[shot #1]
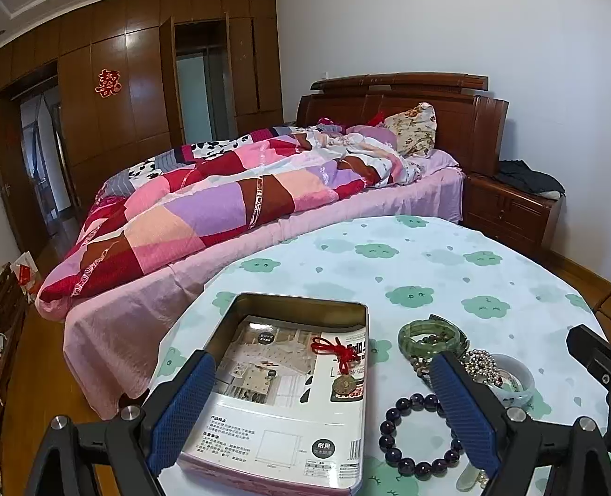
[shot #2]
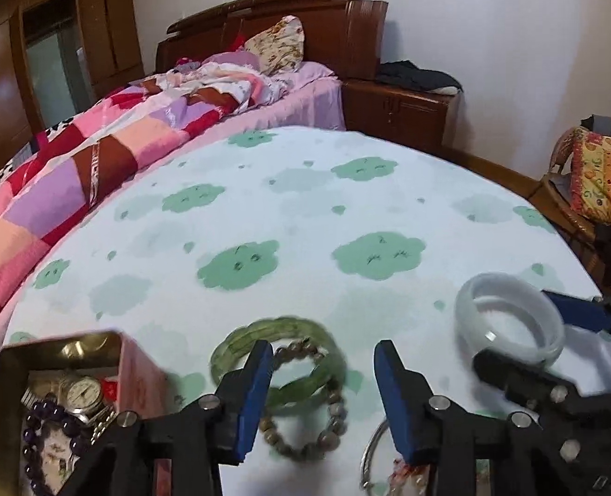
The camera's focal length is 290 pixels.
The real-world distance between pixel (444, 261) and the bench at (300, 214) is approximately 5 in.
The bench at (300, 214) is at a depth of 10 in.
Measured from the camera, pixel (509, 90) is 41 in away.
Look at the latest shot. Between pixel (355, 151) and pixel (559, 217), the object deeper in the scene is pixel (559, 217).
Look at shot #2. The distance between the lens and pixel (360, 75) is 49 in.
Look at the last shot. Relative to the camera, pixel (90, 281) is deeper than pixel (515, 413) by 6 in.
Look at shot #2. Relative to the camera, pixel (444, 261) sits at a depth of 8 in.
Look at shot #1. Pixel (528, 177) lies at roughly 46 in from the camera.
